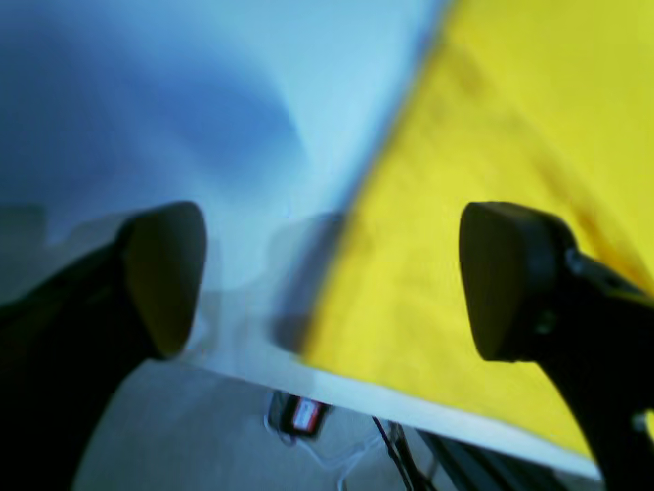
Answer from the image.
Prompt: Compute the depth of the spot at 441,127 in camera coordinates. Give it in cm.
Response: ~17.7 centimeters

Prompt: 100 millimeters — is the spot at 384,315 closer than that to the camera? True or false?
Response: False

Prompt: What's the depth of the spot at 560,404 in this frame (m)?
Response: ~0.217 meters

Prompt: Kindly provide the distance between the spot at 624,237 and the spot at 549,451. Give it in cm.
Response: ~13.7 centimeters

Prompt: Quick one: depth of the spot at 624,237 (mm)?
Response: ~205 millimeters

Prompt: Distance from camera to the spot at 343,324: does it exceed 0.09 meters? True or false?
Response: True

